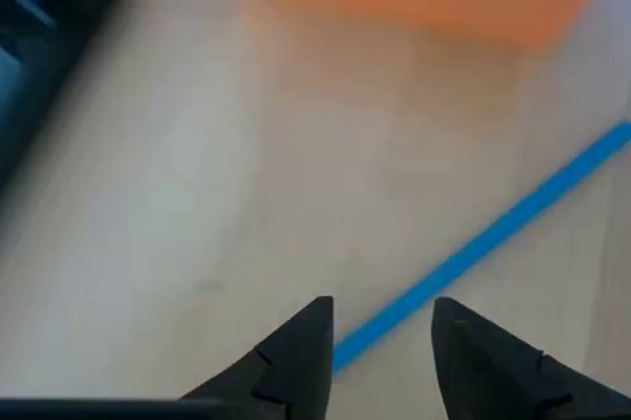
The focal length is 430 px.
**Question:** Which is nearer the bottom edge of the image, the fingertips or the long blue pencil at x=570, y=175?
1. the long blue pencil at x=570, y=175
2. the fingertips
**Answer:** 2

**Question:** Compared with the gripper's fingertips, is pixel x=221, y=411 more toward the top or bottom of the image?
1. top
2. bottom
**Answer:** 2

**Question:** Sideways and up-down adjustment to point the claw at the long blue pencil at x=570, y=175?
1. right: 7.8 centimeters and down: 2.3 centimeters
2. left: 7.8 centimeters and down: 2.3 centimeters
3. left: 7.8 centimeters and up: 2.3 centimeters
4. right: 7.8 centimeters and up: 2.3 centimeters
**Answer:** 4

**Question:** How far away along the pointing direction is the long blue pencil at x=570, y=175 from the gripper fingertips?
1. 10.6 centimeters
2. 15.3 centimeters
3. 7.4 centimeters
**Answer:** 3

